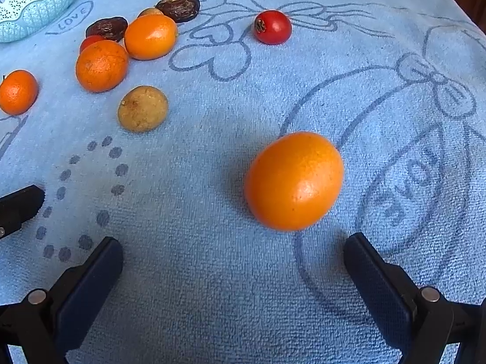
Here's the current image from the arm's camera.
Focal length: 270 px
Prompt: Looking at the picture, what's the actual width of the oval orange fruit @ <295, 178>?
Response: About 4.2 cm

